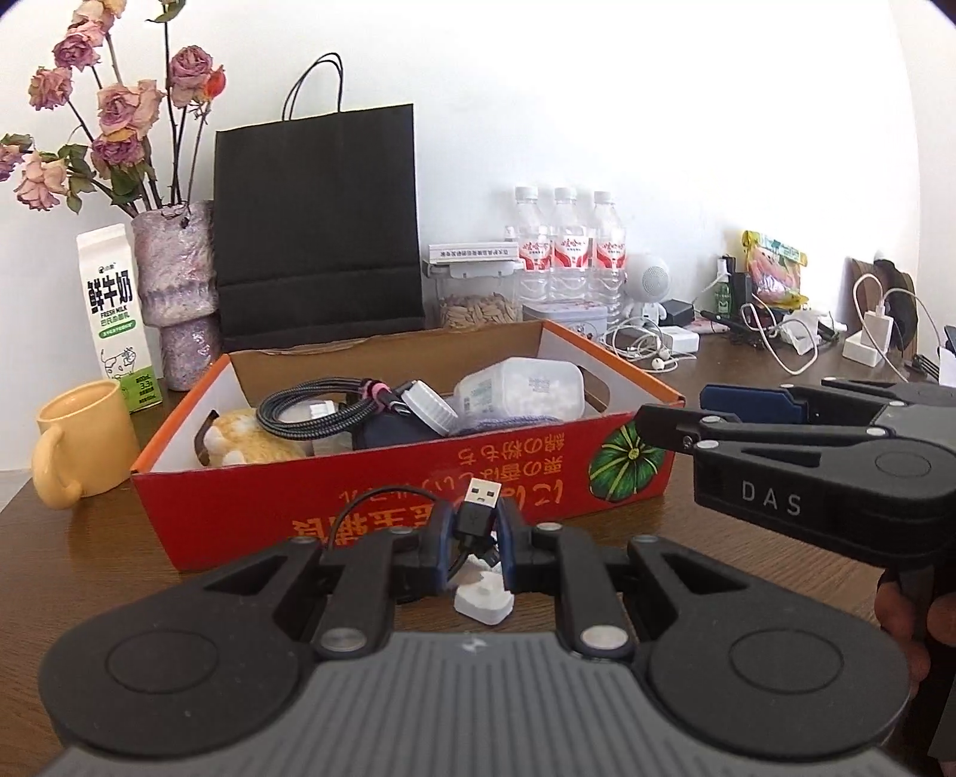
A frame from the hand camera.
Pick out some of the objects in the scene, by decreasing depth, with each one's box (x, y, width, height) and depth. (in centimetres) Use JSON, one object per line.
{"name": "colorful snack bag", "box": [742, 231, 66, 79], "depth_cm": 71.4}
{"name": "plastic water bottle", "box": [590, 191, 36, 136], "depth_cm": 63.2}
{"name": "plastic water bottle", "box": [550, 188, 40, 113], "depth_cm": 61.4}
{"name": "plastic water bottle", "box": [506, 186, 46, 117], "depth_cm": 60.2}
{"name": "white plastic adapter", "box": [660, 326, 40, 28], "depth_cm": 56.6}
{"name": "clear plastic container", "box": [429, 262, 93, 67], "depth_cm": 54.4}
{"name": "black paper bag", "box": [213, 76, 211, 275], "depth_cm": 47.0}
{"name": "flower vase", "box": [132, 201, 90, 190], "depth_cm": 44.0}
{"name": "milk carton", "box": [76, 224, 85, 188], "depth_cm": 36.6}
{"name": "clear plastic container", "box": [278, 397, 75, 60], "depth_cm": 28.4}
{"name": "clear plastic container", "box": [452, 357, 133, 69], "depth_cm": 27.6}
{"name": "coiled black cable", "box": [256, 377, 153, 64], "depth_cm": 26.5}
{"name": "red cardboard box", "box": [133, 322, 551, 249], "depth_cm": 20.0}
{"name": "white plastic adapter", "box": [454, 555, 60, 71], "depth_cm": 19.9}

